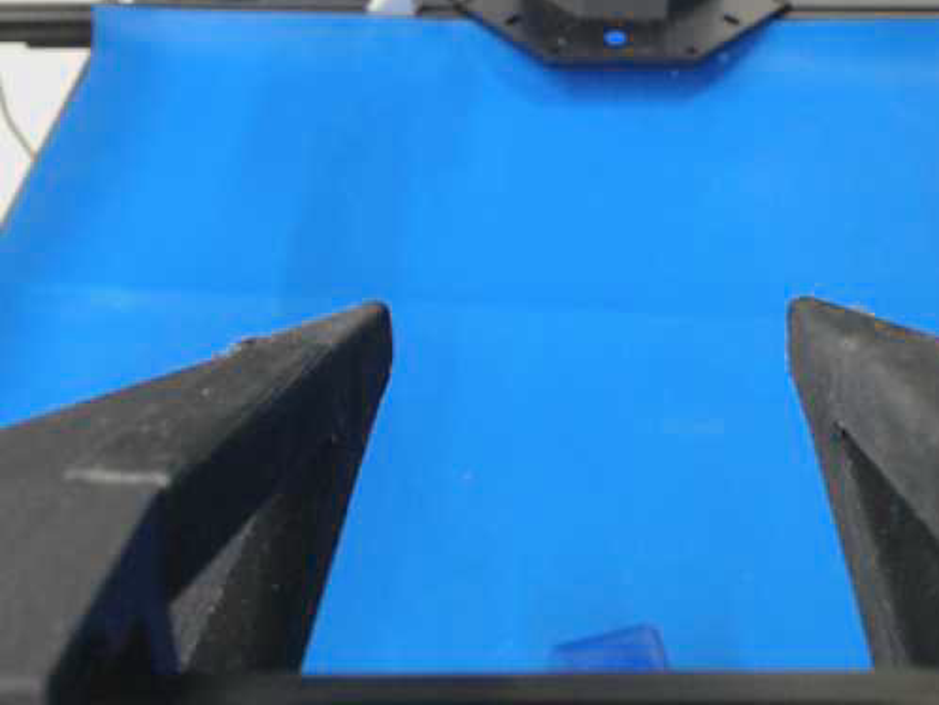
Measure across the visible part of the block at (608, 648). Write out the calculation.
True size ≈ 3.8 cm
Edge pixels: (552, 650), (664, 647)
Size in pixels = √((664 - 552)² + (650 - 647)²) = 112 px
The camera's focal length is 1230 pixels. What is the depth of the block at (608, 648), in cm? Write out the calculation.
Depth = focal length × true size / size in pixels = 1230 × 3.8 / 112 = 41.7 cm
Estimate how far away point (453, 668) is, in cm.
45.2
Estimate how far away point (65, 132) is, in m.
0.66
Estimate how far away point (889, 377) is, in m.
0.12
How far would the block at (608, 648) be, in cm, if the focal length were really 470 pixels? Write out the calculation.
Depth = focal length × true size / size in pixels = 470 × 3.8 / 112 = 15.9 cm
